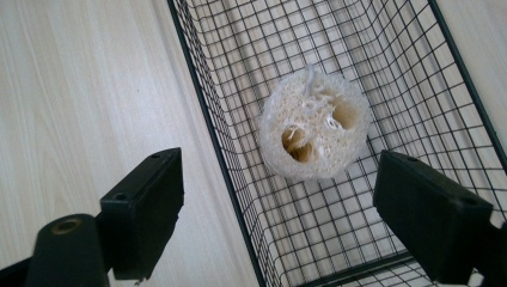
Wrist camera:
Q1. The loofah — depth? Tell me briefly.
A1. Approximately 14.5 centimeters.

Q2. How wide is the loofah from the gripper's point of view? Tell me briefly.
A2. About 6.0 centimeters, judging by the image.

